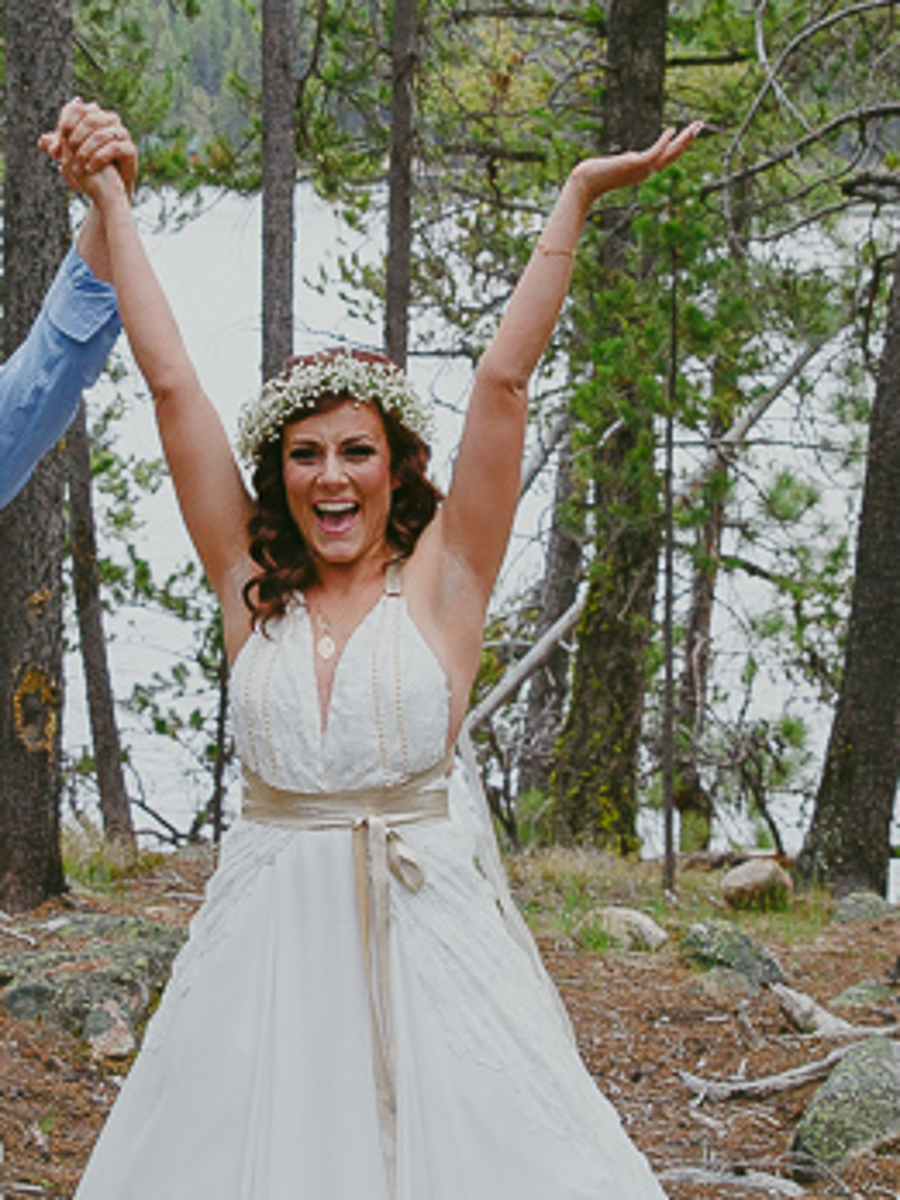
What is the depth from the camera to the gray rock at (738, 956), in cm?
865.6
